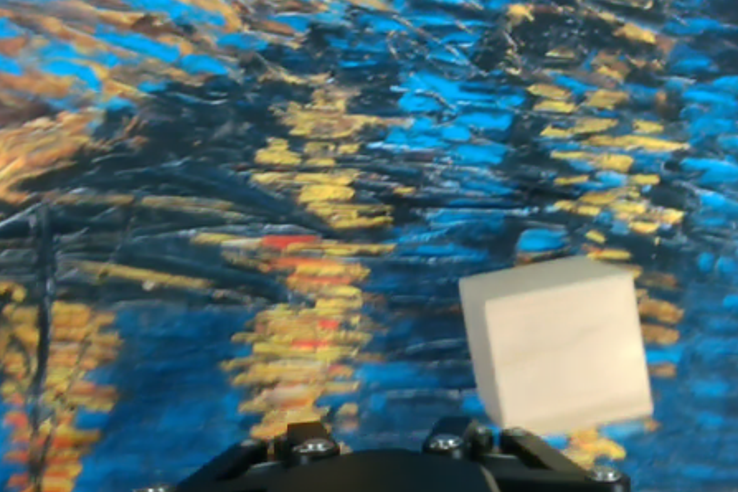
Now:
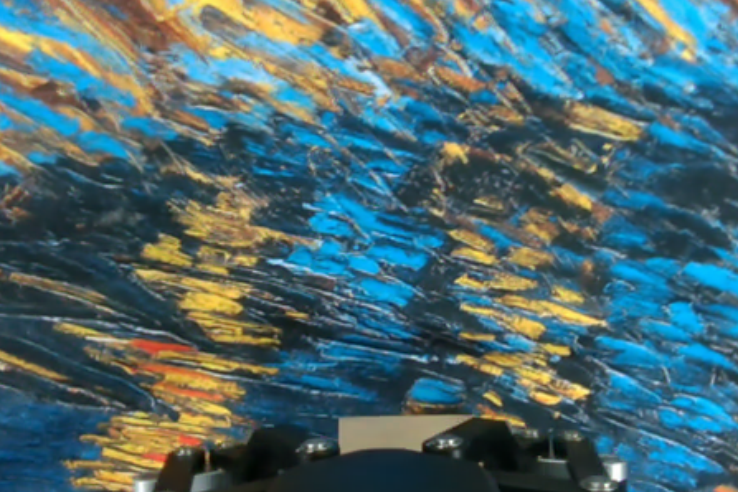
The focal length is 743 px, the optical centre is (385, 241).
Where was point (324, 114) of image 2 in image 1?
[395, 0]
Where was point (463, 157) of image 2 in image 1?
[528, 16]
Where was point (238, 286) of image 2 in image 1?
[347, 172]
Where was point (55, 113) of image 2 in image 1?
[156, 43]
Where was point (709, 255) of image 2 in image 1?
out of view
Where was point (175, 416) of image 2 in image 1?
[312, 303]
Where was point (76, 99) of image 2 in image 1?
[173, 27]
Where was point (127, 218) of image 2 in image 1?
[237, 129]
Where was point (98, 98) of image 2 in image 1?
[191, 22]
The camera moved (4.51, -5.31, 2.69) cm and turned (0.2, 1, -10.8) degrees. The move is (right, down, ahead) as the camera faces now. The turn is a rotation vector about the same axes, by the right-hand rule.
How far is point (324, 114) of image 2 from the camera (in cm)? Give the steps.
In image 1: (395, 0)
Lens distortion: small
Corrected for the turn = (395, 0) rotated by (-0.2, -1, 10.8) degrees = (427, 8)
Shift in y = 8 - 114 = -106 px
Pixels from centre = 8 - 241 = -233 px
Depth = (focal length * move down - pixels from centre * move ahead) / shift = (743 * (-5.31) - (-233) * 2.69) / (-106) = (-3945.33 - (-626.77)) / (-106) = -3318.56 / (-106) = 31.3 cm
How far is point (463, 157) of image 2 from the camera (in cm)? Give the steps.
In image 1: (528, 16)
Lens distortion: small
Corrected for the turn = (528, 16) rotated by (-0.2, -1, 10.8) degrees = (554, 49)
Shift in y = 49 - 157 = -108 px
Pixels from centre = 49 - 241 = -192 px
Depth = (focal length * move down - pixels from centre * move ahead) / shift = (743 * (-5.31) - (-192) * 2.69) / (-108) = (-3945.33 - (-516.48)) / (-108) = -3428.85 / (-108) = 31.7 cm
